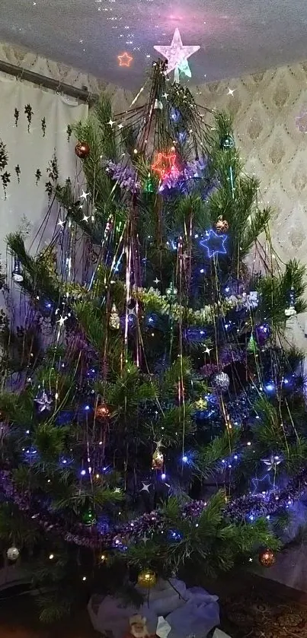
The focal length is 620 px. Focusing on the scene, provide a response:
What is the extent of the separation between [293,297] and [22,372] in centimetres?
94

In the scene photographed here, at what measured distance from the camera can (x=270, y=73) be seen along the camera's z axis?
246 cm

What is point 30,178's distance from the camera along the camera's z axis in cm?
236

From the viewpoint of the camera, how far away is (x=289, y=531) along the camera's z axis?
1.90 meters

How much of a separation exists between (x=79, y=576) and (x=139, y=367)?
63 centimetres

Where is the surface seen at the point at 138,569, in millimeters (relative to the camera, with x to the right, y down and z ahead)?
(-42, 693, 1705)

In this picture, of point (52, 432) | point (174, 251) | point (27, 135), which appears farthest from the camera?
point (27, 135)

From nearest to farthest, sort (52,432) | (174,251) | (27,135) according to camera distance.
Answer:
(52,432), (174,251), (27,135)

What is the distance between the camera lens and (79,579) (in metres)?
1.78

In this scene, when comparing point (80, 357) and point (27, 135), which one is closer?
point (80, 357)

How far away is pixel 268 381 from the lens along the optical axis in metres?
1.92

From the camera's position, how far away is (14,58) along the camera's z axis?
234 cm

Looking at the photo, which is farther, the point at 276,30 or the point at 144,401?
the point at 276,30

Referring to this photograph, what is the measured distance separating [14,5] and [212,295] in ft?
3.59

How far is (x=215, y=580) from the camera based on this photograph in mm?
2162

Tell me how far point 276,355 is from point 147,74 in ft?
3.17

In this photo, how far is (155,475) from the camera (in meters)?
1.76

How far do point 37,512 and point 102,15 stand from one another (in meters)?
1.53

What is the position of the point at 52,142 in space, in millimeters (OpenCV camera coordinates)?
(-396, -696, 2434)

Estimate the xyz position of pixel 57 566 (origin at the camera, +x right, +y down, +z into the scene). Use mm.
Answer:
(-269, 696, 1731)

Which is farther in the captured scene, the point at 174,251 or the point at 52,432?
the point at 174,251

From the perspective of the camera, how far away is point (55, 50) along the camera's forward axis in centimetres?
234

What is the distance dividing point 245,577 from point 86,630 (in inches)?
25.6
